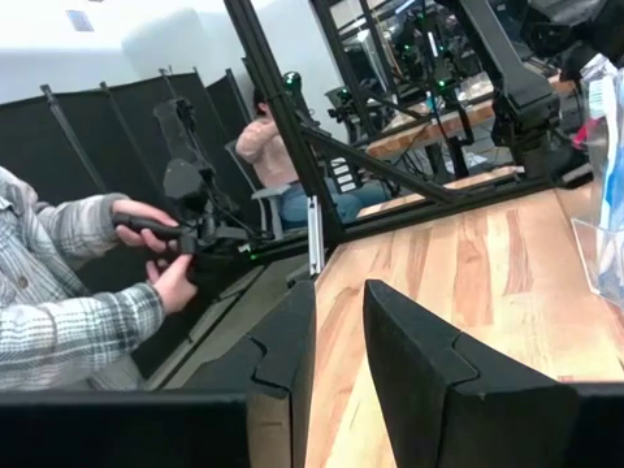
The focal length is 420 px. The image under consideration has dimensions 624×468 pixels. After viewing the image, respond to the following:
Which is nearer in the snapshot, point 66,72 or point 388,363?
point 388,363

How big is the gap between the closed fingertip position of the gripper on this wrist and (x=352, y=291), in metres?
0.510

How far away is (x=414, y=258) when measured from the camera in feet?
2.090

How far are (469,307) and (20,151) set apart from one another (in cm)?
247.3

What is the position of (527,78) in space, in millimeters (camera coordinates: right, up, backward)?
(312, 225, -611)

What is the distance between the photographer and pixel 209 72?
138.83 inches

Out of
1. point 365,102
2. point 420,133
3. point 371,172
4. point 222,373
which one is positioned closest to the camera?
point 222,373

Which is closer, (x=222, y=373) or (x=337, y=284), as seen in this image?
(x=222, y=373)

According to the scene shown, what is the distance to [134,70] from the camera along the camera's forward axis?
360.6 centimetres

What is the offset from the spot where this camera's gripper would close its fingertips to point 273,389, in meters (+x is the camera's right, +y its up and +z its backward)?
(-0.014, -0.003, 0.053)

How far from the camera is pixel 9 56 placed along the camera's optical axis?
2867 millimetres

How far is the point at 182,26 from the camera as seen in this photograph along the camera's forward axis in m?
3.454

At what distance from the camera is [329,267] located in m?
0.742

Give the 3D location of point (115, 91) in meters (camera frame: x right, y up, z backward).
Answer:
(-1.340, 0.969, -2.838)

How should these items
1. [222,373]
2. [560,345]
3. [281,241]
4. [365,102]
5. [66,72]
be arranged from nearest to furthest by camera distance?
[222,373], [560,345], [281,241], [365,102], [66,72]

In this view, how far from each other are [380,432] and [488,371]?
324 millimetres

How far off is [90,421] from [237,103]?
145.23 inches

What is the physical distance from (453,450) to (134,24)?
13.638 ft

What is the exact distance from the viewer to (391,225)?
2.553ft

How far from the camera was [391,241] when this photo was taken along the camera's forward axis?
2.412 feet

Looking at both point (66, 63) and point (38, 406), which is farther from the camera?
point (66, 63)

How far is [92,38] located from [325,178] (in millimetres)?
3599

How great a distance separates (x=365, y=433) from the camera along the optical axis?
355mm

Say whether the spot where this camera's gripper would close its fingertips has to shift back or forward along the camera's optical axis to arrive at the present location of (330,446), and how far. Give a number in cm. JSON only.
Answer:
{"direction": "forward", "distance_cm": 24.8}

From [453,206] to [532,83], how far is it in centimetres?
21.9

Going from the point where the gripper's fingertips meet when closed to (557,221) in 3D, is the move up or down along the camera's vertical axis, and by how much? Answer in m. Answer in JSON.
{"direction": "up", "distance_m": 0.034}

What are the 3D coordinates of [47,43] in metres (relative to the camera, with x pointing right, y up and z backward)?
(-1.998, 1.439, -3.125)
